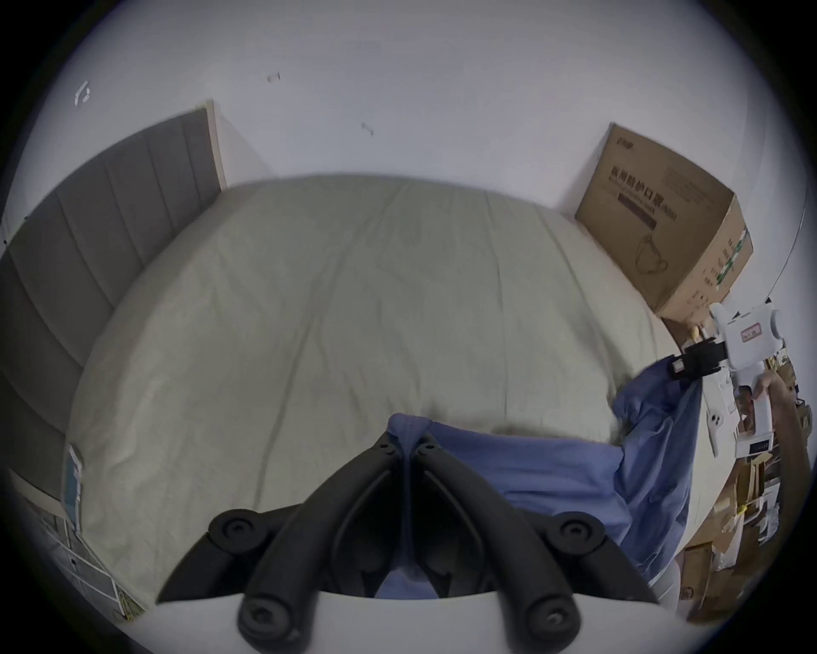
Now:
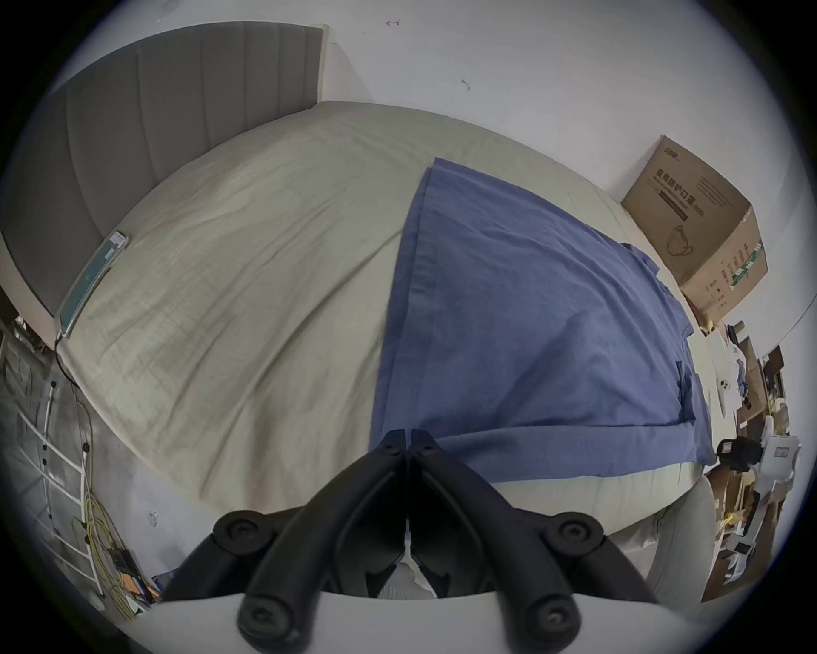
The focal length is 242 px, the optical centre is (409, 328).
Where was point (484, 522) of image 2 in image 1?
on the gripper
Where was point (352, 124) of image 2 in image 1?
[225, 248]
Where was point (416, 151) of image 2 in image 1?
[270, 300]
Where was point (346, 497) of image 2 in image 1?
on the gripper
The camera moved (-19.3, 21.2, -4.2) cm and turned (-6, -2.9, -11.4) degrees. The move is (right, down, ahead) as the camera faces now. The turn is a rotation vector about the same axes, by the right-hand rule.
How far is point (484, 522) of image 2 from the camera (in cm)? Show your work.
Same point in image 1: it moves with the camera, so can't triangulate
Depth by eye ≈ 4.6 cm
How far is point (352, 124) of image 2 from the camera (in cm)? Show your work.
Same point in image 1: (225, 248)
Lens distortion: too large to triangulate
Depth by eye ≈ 44.5 cm
